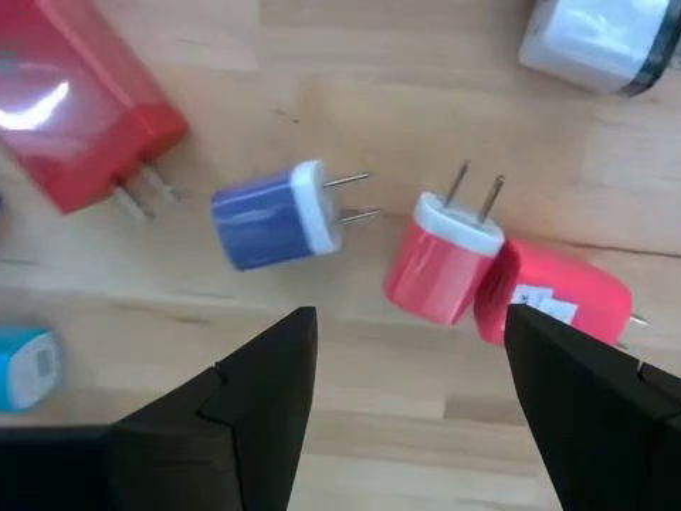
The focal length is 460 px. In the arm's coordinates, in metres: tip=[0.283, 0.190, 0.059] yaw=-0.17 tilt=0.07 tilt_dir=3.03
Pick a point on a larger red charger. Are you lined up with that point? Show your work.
Larger red charger: pixel (46, 108)
Where the gripper would land: (420, 262)
Error right in the picture: about -0.112 m
Error up in the picture: about 0.048 m
Picture right, in the arm's axes = (cos(yaw), sin(yaw)) = (cos(-0.17), sin(-0.17)) = (0.986, -0.169)
Picture up, in the arm's axes = (-sin(yaw), cos(yaw)) = (0.169, 0.986)
Move = error right * picture right + error up * picture up = -0.112 * (0.986, -0.169) + 0.048 * (0.169, 0.986) = (-0.102, 0.066) m
New position = tip + move = (0.283, 0.190) + (-0.102, 0.066) = (0.181, 0.256) m
Distance to move = sqrt((-0.102)^2 + 0.066^2) = 0.121 m
Lined up (within 0.02 m)? 0.121 >= 0.02, so no
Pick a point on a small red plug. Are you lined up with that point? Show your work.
Small red plug: pixel (443, 261)
Where the gripper would land: (420, 262)
Error right in the picture: about 0.007 m
Error up in the picture: about 0.001 m
Picture right, in the arm's axes = (cos(yaw), sin(yaw)) = (cos(-0.17), sin(-0.17)) = (0.986, -0.169)
Picture up, in the arm's axes = (-sin(yaw), cos(yaw)) = (0.169, 0.986)
Move = error right * picture right + error up * picture up = 0.007 * (0.986, -0.169) + 0.001 * (0.169, 0.986) = (0.007, 0.000) m
New position = tip + move = (0.283, 0.190) + (0.007, 0.000) = (0.290, 0.190) m
Distance to move = sqrt(0.007^2 + 0.000^2) = 0.007 m
Lined up (within 0.02 m)? 0.007 < 0.02, so yes
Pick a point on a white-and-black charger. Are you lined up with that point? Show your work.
White-and-black charger: pixel (593, 37)
Where the gripper would land: (420, 262)
Error right in the picture: about 0.044 m
Error up in the picture: about 0.066 m
Picture right, in the arm's axes = (cos(yaw), sin(yaw)) = (cos(-0.17), sin(-0.17)) = (0.986, -0.169)
Picture up, in the arm's axes = (-sin(yaw), cos(yaw)) = (0.169, 0.986)
Move = error right * picture right + error up * picture up = 0.044 * (0.986, -0.169) + 0.066 * (0.169, 0.986) = (0.055, 0.058) m
New position = tip + move = (0.283, 0.190) + (0.055, 0.058) = (0.338, 0.248) m
Distance to move = sqrt(0.055^2 + 0.058^2) = 0.080 m
Lined up (within 0.02 m)? 0.080 >= 0.02, so no
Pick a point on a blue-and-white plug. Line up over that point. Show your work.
Blue-and-white plug: pixel (271, 215)
Where the gripper would land: (420, 262)
Error right in the picture: about -0.046 m
Error up in the picture: about 0.016 m
Picture right, in the arm's axes = (cos(yaw), sin(yaw)) = (cos(-0.17), sin(-0.17)) = (0.986, -0.169)
Picture up, in the arm's axes = (-sin(yaw), cos(yaw)) = (0.169, 0.986)
Move = error right * picture right + error up * picture up = -0.046 * (0.986, -0.169) + 0.016 * (0.169, 0.986) = (-0.043, 0.024) m
New position = tip + move = (0.283, 0.190) + (-0.043, 0.024) = (0.240, 0.214) m
Distance to move = sqrt((-0.043)^2 + 0.024^2) = 0.049 m
Lined up before moving (within 0.02 m)? 0.049 >= 0.02, so no
